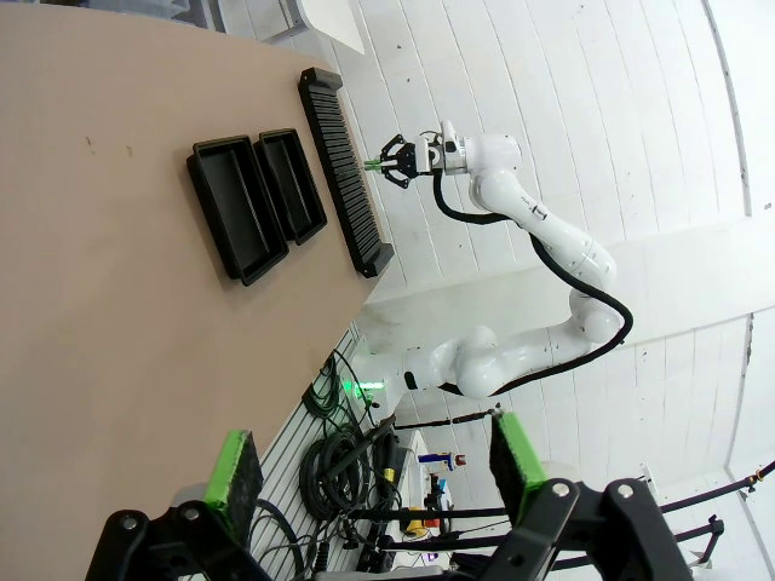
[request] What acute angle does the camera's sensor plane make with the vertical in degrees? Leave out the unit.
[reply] 17
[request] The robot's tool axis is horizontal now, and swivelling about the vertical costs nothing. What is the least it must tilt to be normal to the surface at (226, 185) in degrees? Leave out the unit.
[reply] 90
